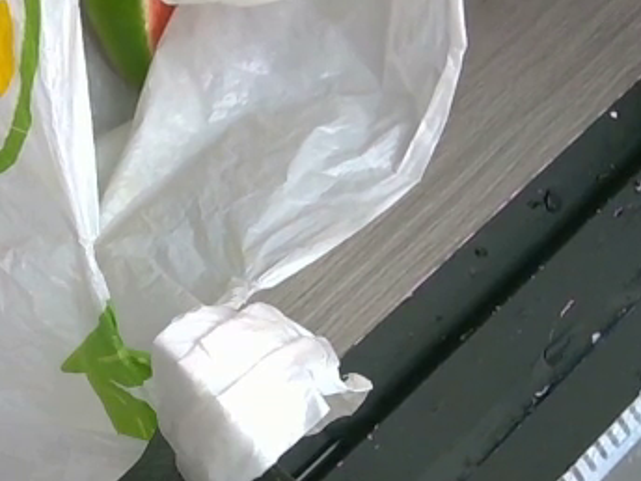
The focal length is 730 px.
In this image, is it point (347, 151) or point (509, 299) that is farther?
point (509, 299)

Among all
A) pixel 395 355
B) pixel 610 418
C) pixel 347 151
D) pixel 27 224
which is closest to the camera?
pixel 27 224

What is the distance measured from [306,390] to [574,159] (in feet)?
1.339

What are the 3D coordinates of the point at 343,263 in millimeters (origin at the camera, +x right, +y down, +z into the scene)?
(12, 13, 400)

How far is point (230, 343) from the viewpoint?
104 millimetres

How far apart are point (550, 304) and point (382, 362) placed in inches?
4.39

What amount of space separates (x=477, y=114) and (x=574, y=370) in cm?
16.1

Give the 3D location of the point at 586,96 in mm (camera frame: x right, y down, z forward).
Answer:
(157, -85, 473)

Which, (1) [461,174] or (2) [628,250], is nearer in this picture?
(1) [461,174]

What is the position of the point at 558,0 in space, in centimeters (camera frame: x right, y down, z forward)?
(13.8, -13.9, 46.9)

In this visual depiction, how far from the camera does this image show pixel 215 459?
0.318ft

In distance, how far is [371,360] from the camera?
41.0cm

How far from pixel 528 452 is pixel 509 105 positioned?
0.201 meters

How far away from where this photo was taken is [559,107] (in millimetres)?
465

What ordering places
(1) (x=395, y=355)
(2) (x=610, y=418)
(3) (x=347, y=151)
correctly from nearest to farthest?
(3) (x=347, y=151), (1) (x=395, y=355), (2) (x=610, y=418)

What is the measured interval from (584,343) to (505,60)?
17.3 cm

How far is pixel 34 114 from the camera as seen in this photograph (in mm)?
148

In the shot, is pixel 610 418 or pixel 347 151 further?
pixel 610 418

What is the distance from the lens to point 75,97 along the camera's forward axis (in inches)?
5.99

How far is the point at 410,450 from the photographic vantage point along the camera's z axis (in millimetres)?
405

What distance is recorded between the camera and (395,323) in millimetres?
418

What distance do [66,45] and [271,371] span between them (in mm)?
87

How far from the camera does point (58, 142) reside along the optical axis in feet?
0.485
